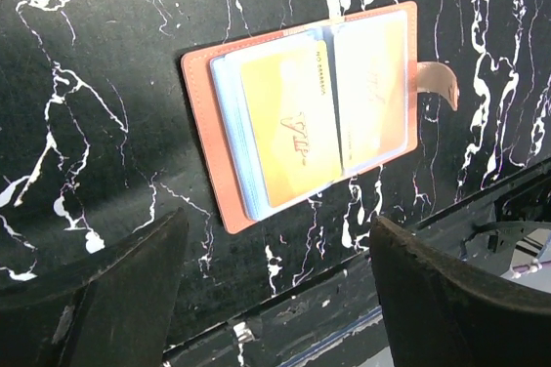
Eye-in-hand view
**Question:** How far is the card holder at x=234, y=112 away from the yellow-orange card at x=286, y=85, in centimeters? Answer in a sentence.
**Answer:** The straight-line distance between the card holder at x=234, y=112 and the yellow-orange card at x=286, y=85 is 3.2cm.

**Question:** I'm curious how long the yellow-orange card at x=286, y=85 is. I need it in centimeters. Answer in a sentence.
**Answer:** Lengthwise, the yellow-orange card at x=286, y=85 comes in at around 8.5cm.

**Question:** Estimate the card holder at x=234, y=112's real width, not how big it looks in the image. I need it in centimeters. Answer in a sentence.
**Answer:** The breadth of the card holder at x=234, y=112 is about 9.8cm.

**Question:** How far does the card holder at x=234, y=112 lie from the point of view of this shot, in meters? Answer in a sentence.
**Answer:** The card holder at x=234, y=112 appears at a camera distance of 0.197m.

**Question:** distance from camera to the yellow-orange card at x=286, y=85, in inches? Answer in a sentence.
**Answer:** From where the picture was taken, the yellow-orange card at x=286, y=85 is about 8.1in away.

